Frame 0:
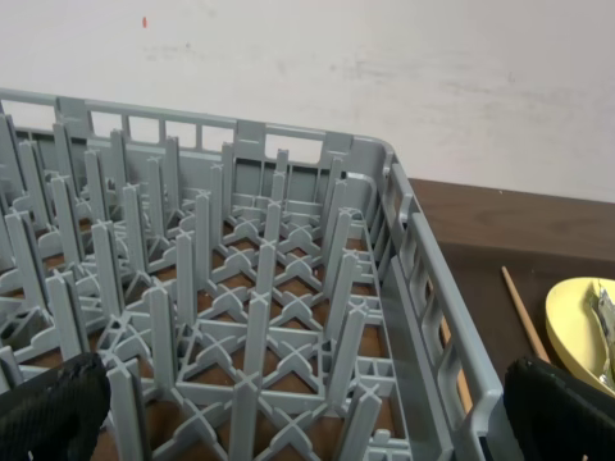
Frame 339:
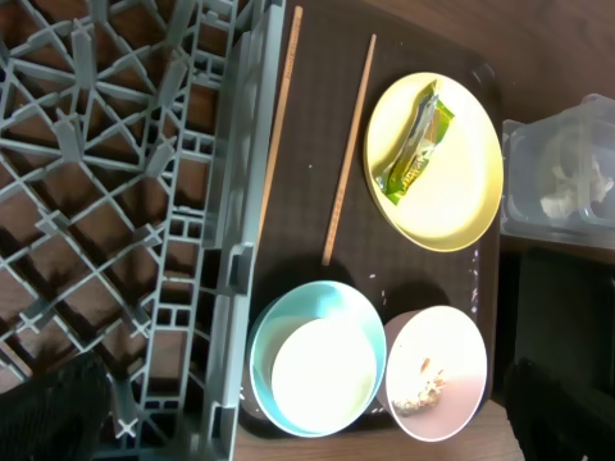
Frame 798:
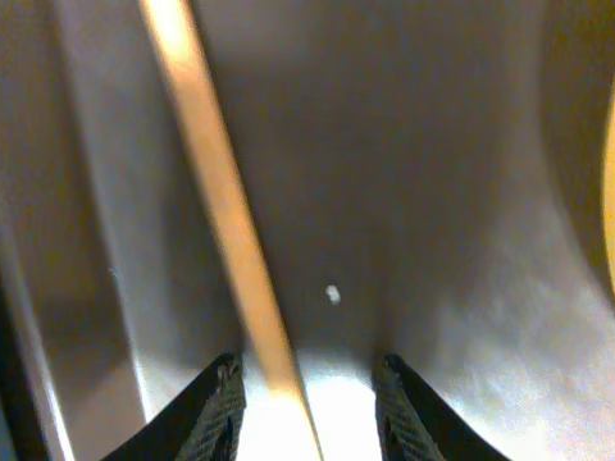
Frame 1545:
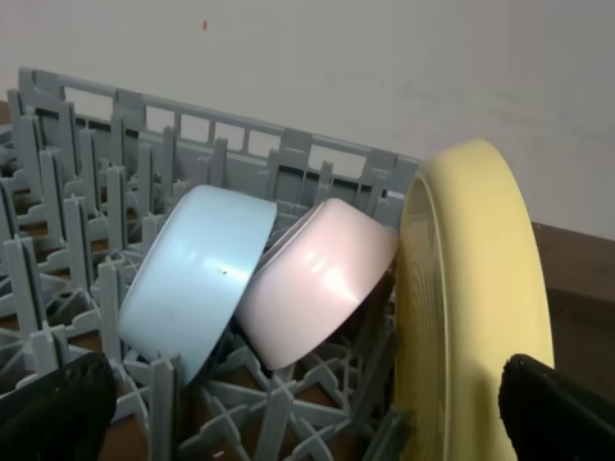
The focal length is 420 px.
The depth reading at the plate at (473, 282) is 12 centimetres.
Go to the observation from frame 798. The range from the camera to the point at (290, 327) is 9 centimetres.
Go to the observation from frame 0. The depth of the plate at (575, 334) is 36 centimetres.
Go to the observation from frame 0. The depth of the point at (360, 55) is 54 centimetres.
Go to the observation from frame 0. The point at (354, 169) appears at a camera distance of 46 centimetres.
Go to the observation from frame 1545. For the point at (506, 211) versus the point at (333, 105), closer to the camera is the point at (506, 211).
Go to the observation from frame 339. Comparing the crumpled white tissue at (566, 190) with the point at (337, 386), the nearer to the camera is the point at (337, 386).
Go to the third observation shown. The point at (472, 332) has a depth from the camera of 9 centimetres.
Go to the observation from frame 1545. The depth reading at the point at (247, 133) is 45 centimetres.
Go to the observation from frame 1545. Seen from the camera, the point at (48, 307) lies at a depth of 28 centimetres.
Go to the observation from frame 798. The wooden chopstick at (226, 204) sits 9 centimetres from the camera.
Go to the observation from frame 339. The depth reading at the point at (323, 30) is 40 centimetres.
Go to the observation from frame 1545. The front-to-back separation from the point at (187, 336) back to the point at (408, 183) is 26 centimetres.
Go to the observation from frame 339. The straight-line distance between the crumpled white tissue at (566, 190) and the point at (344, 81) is 26 centimetres.
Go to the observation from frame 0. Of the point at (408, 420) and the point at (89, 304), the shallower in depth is the point at (408, 420).
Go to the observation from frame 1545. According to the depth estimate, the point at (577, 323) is 42 centimetres from the camera.
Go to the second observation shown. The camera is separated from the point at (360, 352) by 32 centimetres.
